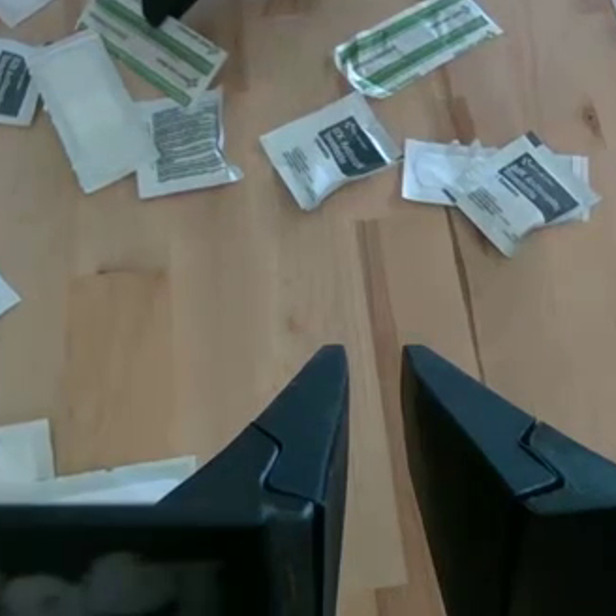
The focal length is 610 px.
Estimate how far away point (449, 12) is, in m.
0.336
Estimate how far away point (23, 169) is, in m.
0.298
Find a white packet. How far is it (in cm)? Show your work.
Pixel: (335, 147)
Edge pixels: (283, 175), (380, 122)
Apparent size = √((380 − 283)² + (175 − 122)²) = 111 px
Real size ≈ 5.6 cm
Distance = focal length × real size / apparent size = 610 × 5.6 / 111 = 30.8 cm
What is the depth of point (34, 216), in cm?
28.9
